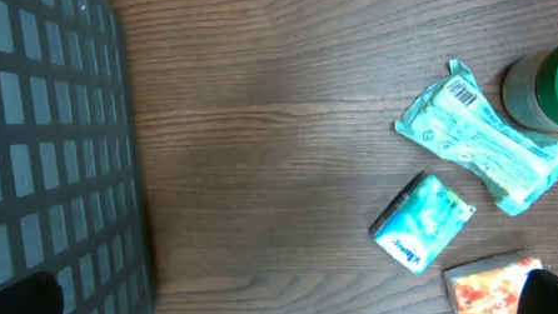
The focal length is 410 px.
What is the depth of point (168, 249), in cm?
39.8
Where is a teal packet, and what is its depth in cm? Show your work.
Location: (519, 160)
Opposite edges: (426, 90), (552, 184)
Span in pixels = sqrt((552 - 426)^2 + (184 - 90)^2) = 157 px
Physical span ≈ 12.4 cm
Depth = focal length * physical span / span in pixels = 410 * 12.4 / 157 = 32.4 cm
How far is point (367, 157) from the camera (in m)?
0.369
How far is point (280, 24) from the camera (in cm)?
37.0
